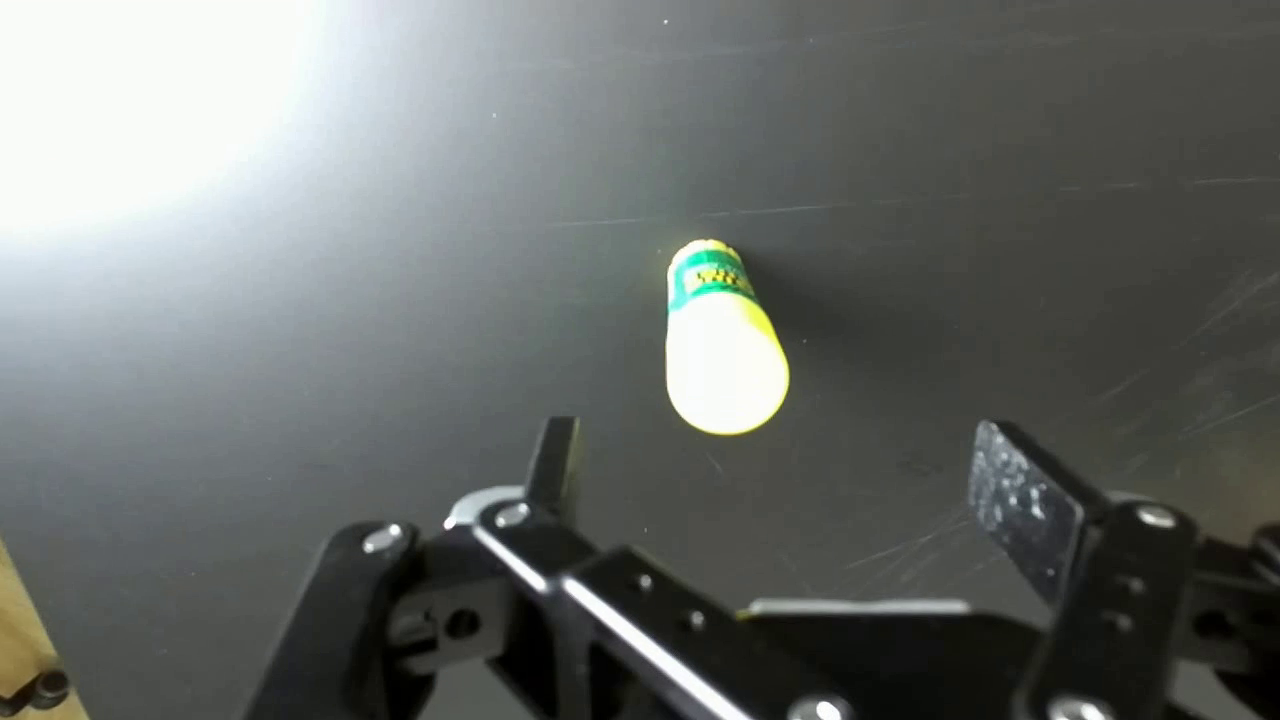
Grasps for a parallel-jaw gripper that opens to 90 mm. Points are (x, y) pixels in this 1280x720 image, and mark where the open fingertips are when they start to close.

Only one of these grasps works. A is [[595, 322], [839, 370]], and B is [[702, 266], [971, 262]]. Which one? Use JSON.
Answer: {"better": "A", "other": "slips"}

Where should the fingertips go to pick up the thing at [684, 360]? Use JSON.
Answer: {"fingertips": [[630, 360], [810, 327]]}

